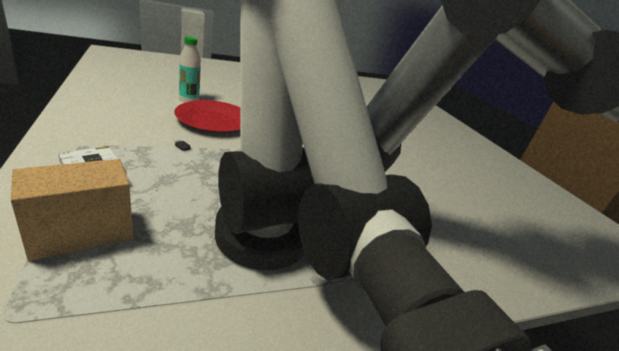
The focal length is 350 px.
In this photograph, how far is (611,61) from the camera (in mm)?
419

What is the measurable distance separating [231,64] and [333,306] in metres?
1.062

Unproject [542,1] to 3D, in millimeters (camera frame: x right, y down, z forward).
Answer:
(259, -193, 391)

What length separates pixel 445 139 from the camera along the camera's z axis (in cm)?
106.6

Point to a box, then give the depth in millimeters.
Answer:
(71, 207), 409 millimeters

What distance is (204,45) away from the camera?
2563 mm

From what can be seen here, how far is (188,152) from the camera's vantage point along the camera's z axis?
27.53 inches

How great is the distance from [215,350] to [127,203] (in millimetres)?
212

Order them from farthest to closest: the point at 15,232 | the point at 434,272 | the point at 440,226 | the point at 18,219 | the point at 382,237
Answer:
1. the point at 440,226
2. the point at 15,232
3. the point at 18,219
4. the point at 382,237
5. the point at 434,272

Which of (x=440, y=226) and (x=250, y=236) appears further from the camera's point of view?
(x=440, y=226)

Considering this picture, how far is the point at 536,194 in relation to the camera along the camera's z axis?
862mm

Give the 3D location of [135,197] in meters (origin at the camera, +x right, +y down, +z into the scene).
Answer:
(-0.273, 0.035, 0.551)

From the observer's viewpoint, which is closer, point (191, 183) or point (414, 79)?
point (414, 79)

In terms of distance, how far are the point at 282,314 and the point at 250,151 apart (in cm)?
20.3

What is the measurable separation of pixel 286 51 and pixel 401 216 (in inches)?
8.52

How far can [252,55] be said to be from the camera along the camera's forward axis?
40.6cm

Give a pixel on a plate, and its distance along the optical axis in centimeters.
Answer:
[209, 115], 86.5 centimeters

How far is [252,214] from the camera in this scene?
0.425 metres

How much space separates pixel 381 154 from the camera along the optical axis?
52.0 cm

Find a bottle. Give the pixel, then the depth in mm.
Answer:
(189, 71), 867 mm
